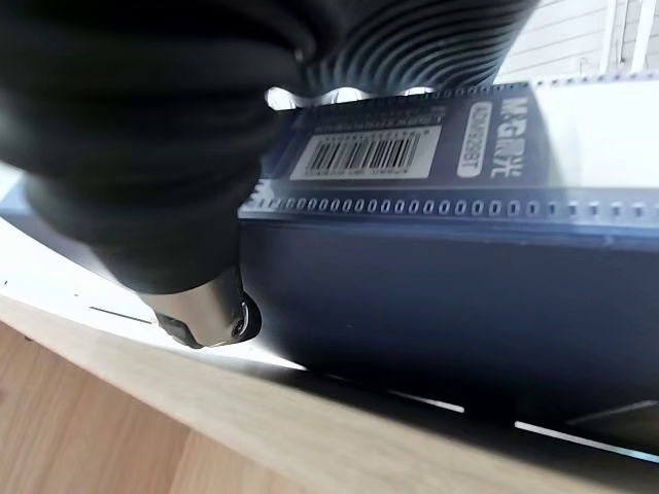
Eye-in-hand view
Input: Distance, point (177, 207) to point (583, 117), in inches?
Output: Roughly 3.6in.
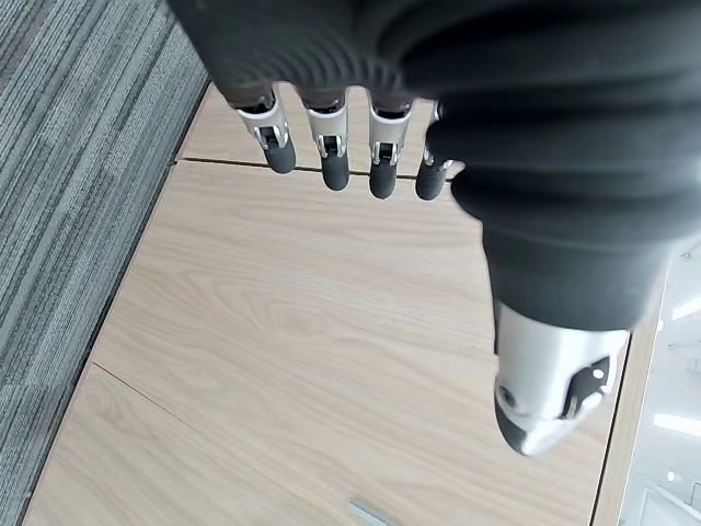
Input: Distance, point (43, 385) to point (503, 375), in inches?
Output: Roughly 32.2in.
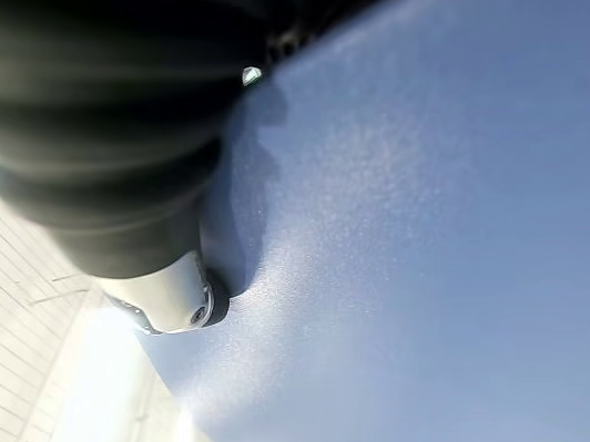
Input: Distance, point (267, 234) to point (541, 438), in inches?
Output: Roughly 4.3in.
